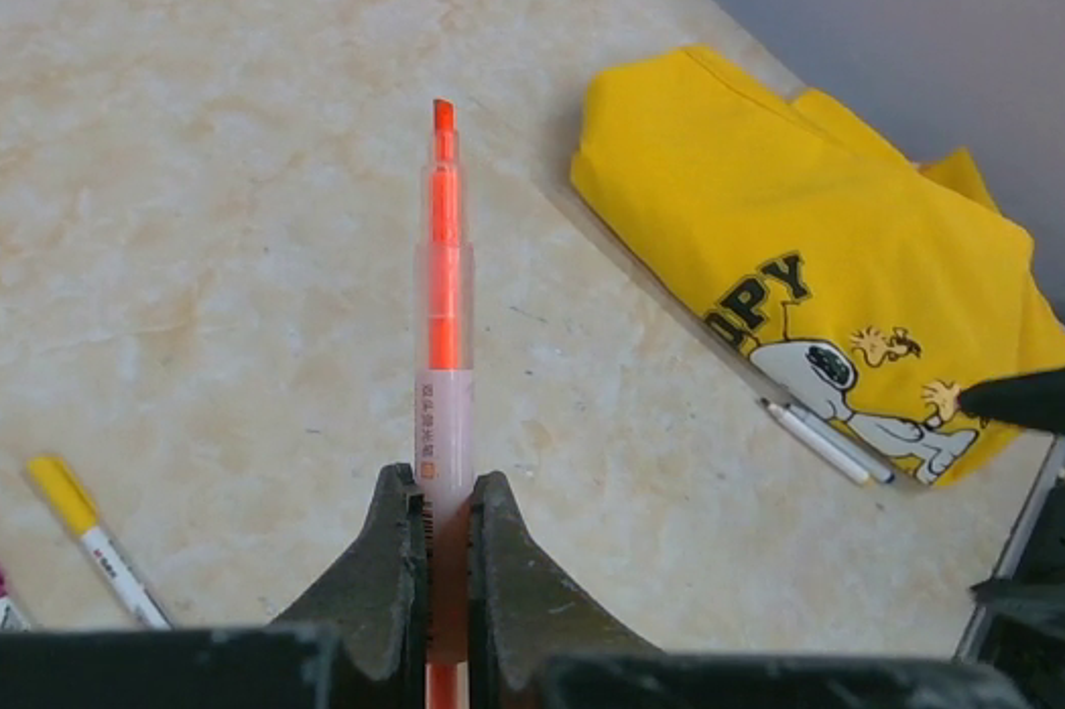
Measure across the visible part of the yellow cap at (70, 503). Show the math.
Actual size ≈ 4.1 cm
Edge pixels: (38, 457), (90, 530)
Apparent size = sqrt((90 - 38)^2 + (530 - 457)^2) = 90 px
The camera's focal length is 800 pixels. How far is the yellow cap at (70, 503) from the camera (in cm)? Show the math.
Depth = focal length * actual size / apparent size = 800 * 4.1 / 90 = 36.4 cm
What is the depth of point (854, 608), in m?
0.472
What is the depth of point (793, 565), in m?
0.471
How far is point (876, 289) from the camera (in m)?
0.500
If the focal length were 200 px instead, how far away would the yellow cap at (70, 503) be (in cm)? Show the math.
Depth = focal length * actual size / apparent size = 200 * 4.1 / 90 = 9.1 cm
